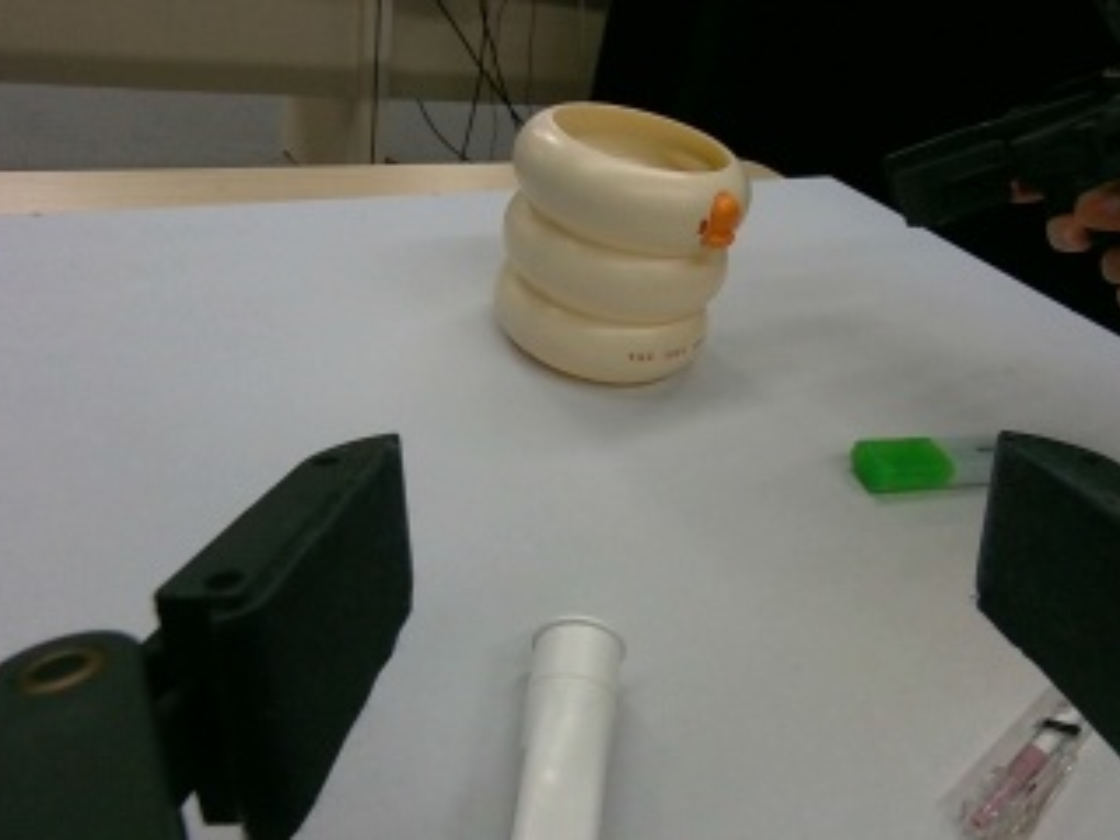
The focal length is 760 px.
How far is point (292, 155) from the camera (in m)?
2.090
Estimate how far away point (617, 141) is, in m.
0.358
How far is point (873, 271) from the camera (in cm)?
54.2
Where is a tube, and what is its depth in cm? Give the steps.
Position in the image: (568, 733)
Opposite edges: (522, 725), (609, 734)
Apparent size = sqrt((609 - 522)^2 + (734 - 725)^2) = 87 px
True size: about 2.1 cm
Distance = focal length * true size / apparent size = 760 * 2.1 / 87 = 18.3 cm
